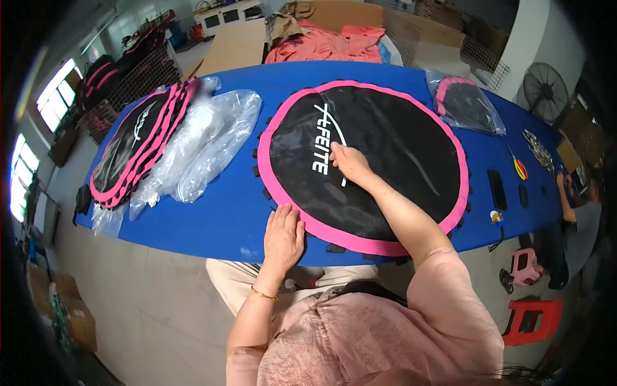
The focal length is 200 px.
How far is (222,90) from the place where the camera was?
70.8 cm

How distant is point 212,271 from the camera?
1.773 feet

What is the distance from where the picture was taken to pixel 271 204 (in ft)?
1.668

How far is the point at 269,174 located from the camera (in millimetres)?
547

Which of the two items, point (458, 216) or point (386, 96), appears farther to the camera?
point (386, 96)

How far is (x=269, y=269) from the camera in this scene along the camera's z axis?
15.50 inches

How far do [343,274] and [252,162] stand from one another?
450 mm

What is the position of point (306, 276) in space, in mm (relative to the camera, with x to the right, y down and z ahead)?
(-53, 470, 1024)

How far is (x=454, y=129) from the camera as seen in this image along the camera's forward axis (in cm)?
64.4

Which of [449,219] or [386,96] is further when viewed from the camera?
[386,96]

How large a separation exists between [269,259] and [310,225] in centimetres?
13.1

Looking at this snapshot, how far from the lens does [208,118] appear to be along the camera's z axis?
57.0cm

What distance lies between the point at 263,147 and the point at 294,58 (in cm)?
124.8

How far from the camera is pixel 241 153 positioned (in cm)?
58.6

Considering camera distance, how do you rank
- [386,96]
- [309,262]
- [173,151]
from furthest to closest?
1. [386,96]
2. [173,151]
3. [309,262]

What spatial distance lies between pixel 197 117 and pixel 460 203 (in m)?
0.896

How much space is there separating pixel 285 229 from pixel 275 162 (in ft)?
0.741

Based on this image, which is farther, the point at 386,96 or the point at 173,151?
the point at 386,96

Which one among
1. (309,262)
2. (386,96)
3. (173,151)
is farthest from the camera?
(386,96)

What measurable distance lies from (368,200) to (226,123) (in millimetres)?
521

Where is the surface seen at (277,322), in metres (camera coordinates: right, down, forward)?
(-0.103, 0.353, 0.441)

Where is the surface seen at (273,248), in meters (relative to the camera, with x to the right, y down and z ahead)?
(-0.092, 0.123, 0.409)

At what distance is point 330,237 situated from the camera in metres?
0.460
